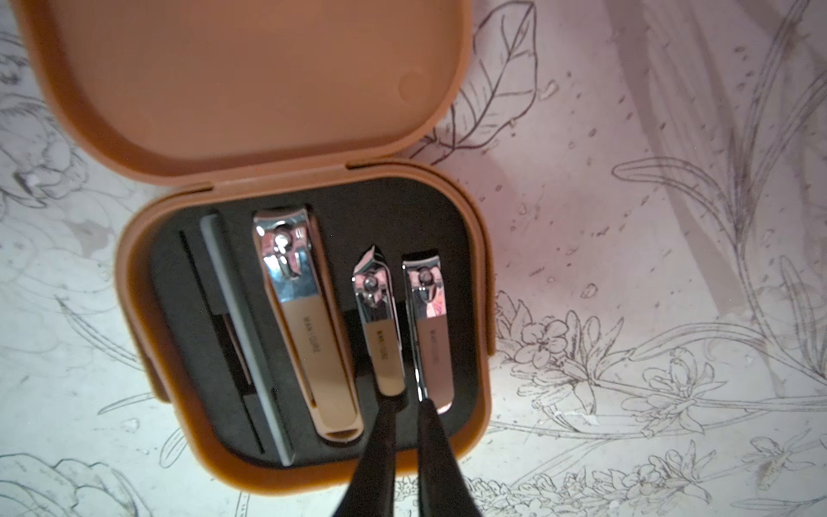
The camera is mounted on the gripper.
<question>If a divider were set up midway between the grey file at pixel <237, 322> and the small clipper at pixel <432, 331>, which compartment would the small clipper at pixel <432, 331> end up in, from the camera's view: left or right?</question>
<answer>right</answer>
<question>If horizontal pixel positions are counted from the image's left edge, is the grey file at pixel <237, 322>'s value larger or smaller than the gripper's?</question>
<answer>smaller</answer>
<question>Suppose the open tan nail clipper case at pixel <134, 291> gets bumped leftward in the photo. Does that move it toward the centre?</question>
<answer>no</answer>
